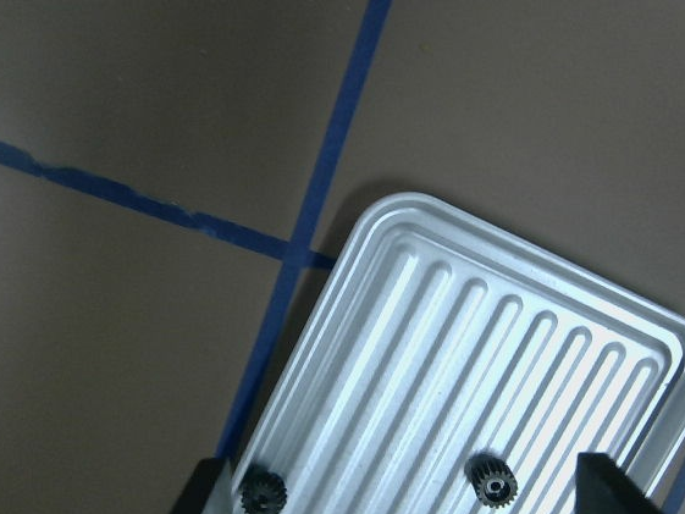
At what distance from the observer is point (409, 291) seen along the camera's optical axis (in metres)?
0.281

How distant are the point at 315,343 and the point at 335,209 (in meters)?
0.067

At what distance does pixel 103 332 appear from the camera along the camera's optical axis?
0.284m

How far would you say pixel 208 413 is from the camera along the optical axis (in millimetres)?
291

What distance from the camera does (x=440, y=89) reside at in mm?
269

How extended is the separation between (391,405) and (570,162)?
15.0 cm

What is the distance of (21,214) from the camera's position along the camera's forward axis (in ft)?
0.901

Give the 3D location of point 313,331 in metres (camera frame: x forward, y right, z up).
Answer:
(0.275, -0.014, -0.036)

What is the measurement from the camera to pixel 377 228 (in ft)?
0.896

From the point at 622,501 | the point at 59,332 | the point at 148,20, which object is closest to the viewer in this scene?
the point at 622,501

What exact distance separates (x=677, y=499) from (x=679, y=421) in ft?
0.166

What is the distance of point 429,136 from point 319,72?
6.0cm

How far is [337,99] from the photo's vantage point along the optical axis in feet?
0.883

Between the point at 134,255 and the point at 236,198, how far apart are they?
57 mm

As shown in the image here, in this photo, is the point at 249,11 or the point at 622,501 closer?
the point at 622,501

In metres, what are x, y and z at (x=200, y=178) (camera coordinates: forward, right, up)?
(0.274, -0.068, 0.037)

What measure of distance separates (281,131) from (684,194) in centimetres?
20.1

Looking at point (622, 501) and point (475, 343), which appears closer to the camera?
point (622, 501)

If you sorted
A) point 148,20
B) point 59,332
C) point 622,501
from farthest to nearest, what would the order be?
point 59,332
point 148,20
point 622,501

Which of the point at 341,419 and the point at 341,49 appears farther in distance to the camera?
the point at 341,419

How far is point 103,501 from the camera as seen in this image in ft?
0.977

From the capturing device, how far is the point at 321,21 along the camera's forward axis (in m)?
0.264

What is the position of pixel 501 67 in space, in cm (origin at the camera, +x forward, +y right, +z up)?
(26.8, 7.5, 9.0)
